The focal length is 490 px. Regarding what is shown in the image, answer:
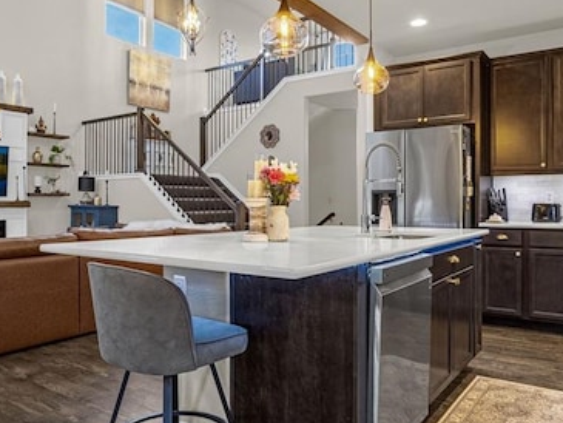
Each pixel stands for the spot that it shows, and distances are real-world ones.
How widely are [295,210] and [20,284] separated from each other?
498 cm

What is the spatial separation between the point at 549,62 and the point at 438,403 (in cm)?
350

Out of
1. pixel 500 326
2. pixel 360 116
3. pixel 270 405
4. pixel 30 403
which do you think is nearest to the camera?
pixel 270 405

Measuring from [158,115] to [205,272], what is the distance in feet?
26.4

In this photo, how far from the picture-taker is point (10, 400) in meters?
2.74

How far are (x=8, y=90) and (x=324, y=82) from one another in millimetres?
4854

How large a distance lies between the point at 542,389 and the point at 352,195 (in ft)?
19.9

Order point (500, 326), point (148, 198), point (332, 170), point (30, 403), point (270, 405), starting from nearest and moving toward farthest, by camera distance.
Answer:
point (270, 405), point (30, 403), point (500, 326), point (148, 198), point (332, 170)

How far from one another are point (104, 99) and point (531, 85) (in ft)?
23.2

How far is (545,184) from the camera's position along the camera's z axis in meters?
4.95

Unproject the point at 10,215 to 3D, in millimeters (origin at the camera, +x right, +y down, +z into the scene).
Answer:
(-4075, 51, 7279)

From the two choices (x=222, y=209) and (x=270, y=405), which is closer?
(x=270, y=405)

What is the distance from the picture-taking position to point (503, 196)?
513 cm

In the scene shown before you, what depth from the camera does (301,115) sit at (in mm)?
7478

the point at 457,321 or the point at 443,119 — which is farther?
the point at 443,119

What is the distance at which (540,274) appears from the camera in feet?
14.1

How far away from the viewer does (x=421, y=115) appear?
5118 millimetres

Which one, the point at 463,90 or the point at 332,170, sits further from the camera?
the point at 332,170

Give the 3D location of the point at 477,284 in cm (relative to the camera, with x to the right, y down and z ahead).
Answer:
(132, 49, 331)

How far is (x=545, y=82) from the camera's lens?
15.1 feet

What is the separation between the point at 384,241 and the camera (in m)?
2.42

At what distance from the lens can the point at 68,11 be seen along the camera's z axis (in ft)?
27.0

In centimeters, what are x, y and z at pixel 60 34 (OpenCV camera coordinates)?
(-373, -299, 813)
